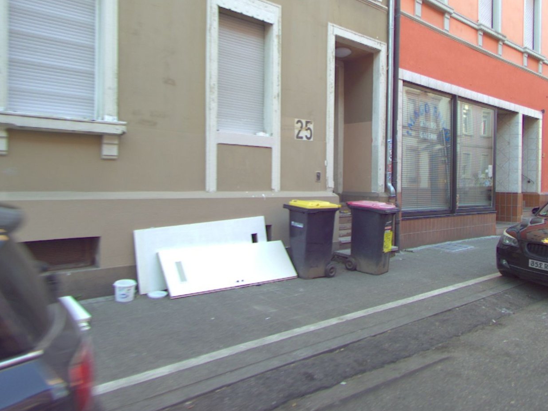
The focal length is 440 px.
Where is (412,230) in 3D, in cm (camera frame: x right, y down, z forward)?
(287, 49, 924)

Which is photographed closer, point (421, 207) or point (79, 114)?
point (79, 114)

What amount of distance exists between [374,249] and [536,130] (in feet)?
33.2

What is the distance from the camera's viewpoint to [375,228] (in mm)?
6705

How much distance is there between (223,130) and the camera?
241 inches

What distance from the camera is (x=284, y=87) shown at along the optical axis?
685 cm

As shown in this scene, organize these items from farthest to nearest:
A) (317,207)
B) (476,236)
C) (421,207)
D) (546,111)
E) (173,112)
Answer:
(546,111) > (476,236) > (421,207) > (317,207) > (173,112)

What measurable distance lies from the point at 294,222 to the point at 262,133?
1368mm

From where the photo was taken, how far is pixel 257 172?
6.54m

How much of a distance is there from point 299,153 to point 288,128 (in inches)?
17.7

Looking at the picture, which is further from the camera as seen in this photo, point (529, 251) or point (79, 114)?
point (529, 251)

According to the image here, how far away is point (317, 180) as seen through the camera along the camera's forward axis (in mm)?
7374

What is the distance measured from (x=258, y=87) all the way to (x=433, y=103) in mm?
4876

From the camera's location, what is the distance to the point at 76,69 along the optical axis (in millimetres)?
5038

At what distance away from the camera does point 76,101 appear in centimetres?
505

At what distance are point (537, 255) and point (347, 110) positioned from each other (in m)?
4.43

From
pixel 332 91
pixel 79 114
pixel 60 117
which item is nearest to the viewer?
pixel 60 117

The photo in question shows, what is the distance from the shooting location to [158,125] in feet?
18.1

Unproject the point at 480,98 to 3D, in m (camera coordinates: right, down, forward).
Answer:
(5.19, -2.59, 11.04)

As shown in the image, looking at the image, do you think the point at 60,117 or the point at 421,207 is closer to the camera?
the point at 60,117

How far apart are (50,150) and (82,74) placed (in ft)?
3.21

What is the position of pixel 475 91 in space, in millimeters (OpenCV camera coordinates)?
(4943, -2689, 10741)

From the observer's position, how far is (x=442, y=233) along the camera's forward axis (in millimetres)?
10088
